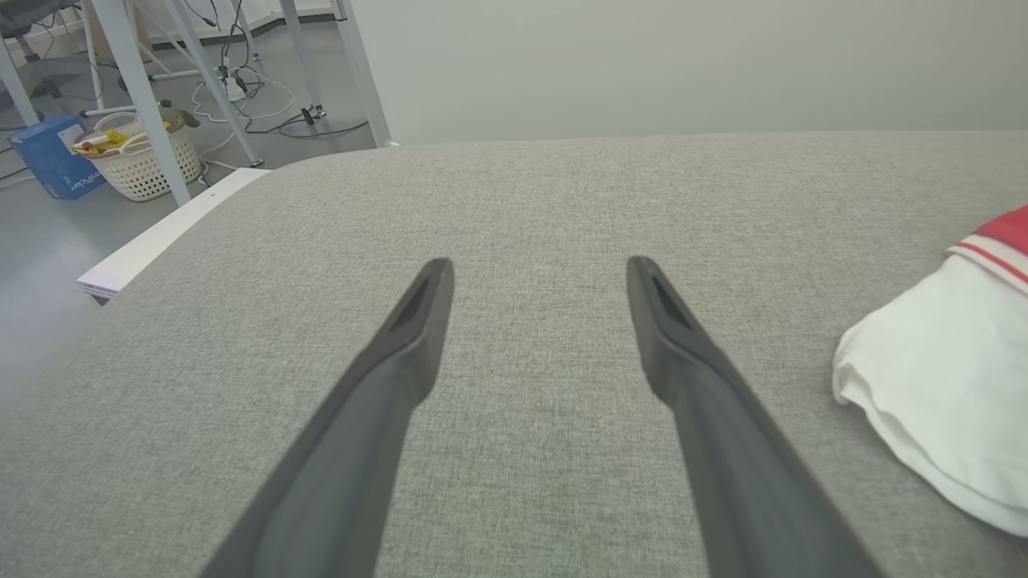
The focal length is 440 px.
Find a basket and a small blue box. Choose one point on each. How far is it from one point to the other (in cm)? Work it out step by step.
Basket: at (128, 166), depth ≈ 104.6 cm
Small blue box: at (69, 175), depth ≈ 113.9 cm
Difference across the image ≈ 26.6 cm
Depth difference = 113.9 - 104.6 = 9.3 cm
Straight-line distance = √(difference across the image² + depth difference²) = √(26.6² + 9.3²) = 28.2 cm
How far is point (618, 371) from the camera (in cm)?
18.3
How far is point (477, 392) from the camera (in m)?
0.183
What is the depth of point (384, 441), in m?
0.067
